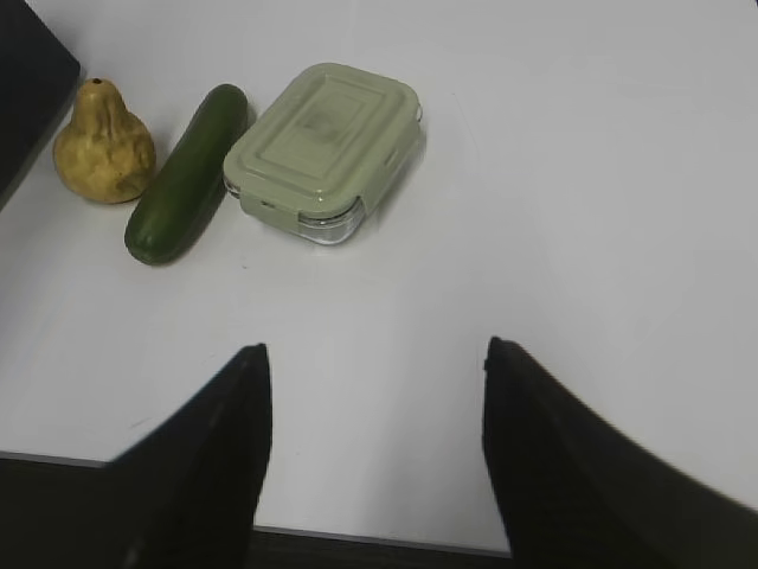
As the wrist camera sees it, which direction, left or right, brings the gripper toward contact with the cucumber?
left
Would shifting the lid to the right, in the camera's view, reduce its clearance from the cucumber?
no
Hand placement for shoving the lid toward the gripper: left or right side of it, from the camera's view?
left
